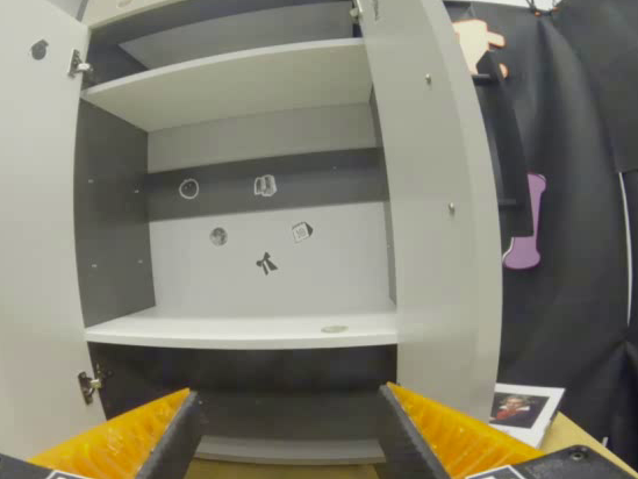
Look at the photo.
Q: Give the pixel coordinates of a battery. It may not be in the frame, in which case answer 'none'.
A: none
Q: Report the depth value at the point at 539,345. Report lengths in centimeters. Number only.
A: 89.1
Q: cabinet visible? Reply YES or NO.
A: YES.
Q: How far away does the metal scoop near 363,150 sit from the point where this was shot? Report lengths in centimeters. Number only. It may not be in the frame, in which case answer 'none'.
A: none
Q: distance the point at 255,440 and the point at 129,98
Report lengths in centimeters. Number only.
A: 68.8
